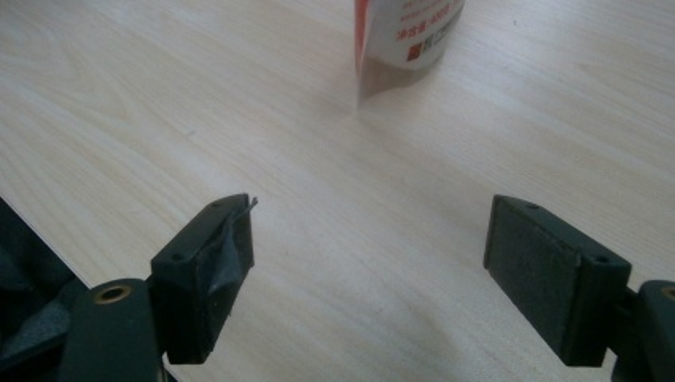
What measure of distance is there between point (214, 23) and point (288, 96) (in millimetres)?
86

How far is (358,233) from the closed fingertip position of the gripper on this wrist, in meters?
0.034

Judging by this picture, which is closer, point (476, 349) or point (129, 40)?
point (476, 349)

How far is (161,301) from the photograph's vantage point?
0.065m

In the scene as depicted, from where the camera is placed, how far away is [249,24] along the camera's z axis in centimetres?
22.3

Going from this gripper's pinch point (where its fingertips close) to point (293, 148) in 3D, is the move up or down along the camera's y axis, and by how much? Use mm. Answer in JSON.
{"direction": "up", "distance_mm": 27}

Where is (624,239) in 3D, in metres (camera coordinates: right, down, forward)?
(0.121, 0.021, 0.145)

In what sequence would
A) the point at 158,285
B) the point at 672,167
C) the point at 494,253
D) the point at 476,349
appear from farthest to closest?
the point at 672,167 → the point at 476,349 → the point at 494,253 → the point at 158,285

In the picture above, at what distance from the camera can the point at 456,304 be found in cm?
12.9

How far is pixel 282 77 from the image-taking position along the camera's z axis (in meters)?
0.196

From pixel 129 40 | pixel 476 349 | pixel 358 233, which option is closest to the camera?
pixel 476 349

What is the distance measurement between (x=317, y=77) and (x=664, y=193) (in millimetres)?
178

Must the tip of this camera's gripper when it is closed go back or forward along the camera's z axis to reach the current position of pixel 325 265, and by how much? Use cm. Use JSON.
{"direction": "forward", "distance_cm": 2.5}

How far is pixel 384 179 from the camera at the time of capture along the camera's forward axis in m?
0.159

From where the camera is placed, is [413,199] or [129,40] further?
[129,40]

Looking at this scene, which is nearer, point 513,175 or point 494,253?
point 494,253

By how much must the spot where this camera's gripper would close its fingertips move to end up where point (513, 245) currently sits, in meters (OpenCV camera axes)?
(0.036, 0.007, -0.026)

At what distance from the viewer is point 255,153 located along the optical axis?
16.7 centimetres

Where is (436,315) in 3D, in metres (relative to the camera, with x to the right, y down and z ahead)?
(0.037, 0.046, 0.127)

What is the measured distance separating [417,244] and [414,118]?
0.071 m

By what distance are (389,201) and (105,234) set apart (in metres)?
0.121

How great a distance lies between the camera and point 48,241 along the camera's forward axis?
143 mm

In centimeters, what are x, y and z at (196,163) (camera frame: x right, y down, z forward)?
(-6.6, -1.3, 16.4)

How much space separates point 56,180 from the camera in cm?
15.8

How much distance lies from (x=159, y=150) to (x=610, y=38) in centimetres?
27.5

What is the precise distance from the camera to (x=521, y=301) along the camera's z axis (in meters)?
0.084
